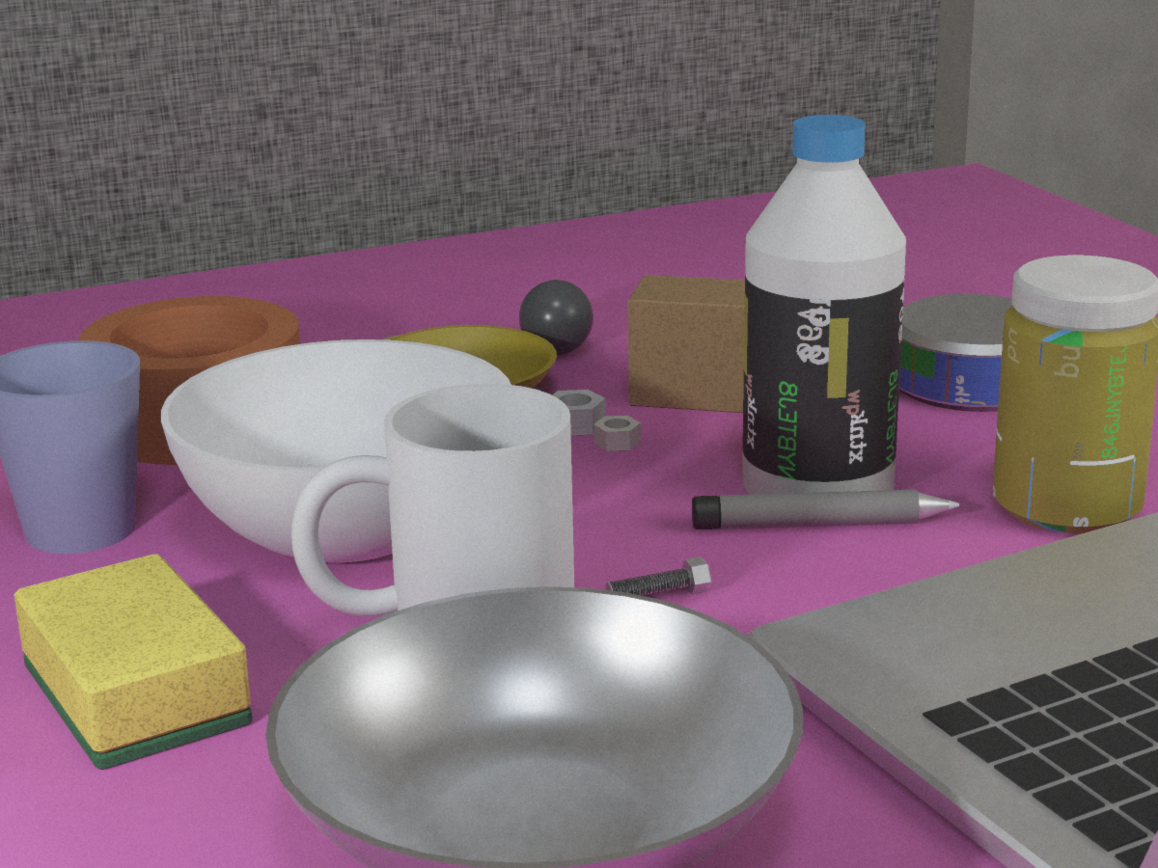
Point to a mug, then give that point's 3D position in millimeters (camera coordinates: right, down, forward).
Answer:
[456, 499], at (-43, 23, 681)

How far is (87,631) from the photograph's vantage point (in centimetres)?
68.6

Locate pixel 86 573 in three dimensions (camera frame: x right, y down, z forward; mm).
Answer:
(-187, 53, 729)

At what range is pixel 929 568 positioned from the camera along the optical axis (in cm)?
79.0

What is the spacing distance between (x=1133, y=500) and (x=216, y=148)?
0.662m

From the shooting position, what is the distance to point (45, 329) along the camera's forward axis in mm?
1085

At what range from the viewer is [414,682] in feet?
2.186

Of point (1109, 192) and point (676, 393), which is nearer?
point (676, 393)

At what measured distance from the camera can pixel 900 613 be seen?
73.0 centimetres

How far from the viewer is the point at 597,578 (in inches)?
31.03

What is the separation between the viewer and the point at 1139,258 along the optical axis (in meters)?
1.163

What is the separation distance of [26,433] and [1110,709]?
0.440 meters

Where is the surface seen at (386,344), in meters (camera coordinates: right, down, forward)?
(-0.088, -0.041, 0.876)

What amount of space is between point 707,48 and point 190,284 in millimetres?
415

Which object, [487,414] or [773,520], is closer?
[487,414]

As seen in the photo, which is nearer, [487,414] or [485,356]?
[487,414]

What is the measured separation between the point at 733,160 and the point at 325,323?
416 mm

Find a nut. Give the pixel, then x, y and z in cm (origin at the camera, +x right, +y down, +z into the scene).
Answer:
(617, 433), at (1.8, 0.0, 90.5)

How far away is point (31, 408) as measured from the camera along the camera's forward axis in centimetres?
78.3
